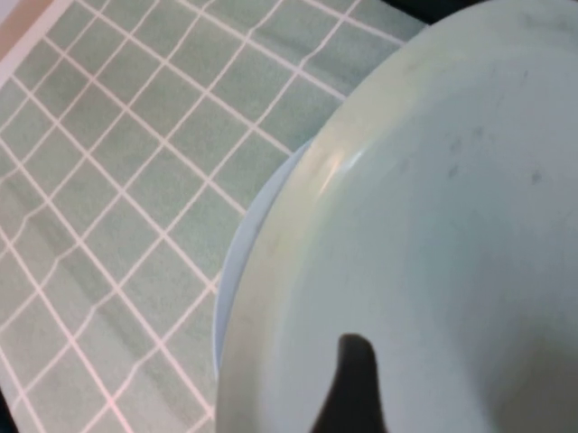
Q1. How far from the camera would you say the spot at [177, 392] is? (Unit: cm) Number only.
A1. 28.9

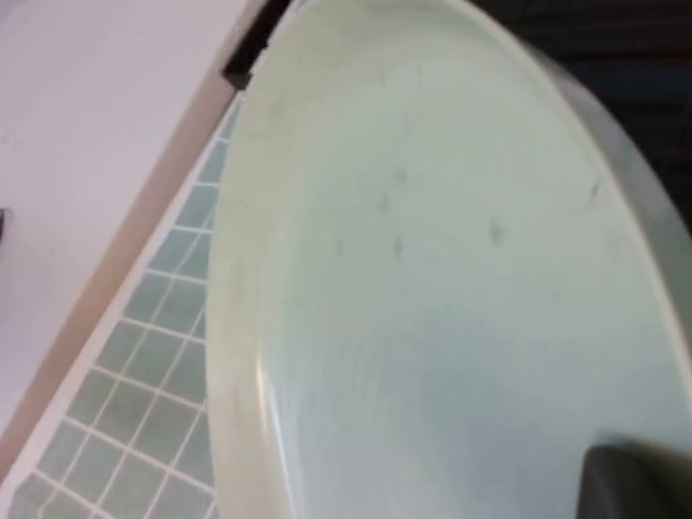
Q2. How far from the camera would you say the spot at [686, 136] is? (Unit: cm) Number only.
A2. 38.0

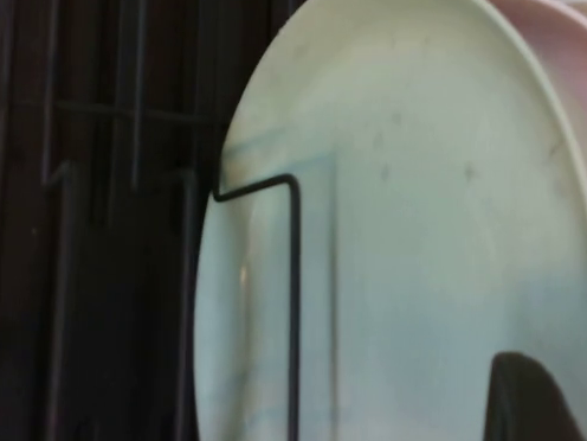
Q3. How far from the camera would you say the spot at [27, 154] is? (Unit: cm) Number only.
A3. 26.4

